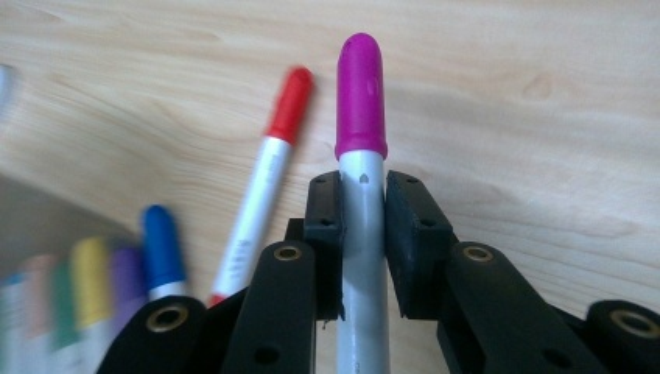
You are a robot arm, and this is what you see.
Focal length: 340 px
In a re-render with exponential distance fog, which would show weaker contrast, the red cap @ (291, 100) or the magenta cap @ (360, 105)?
Answer:
the red cap
By the rule that equal-sized things look smaller with distance, which of two equal-sized objects at these positions would seem largest, the magenta cap @ (360, 105) or the red cap @ (291, 100)?
Answer:
the magenta cap
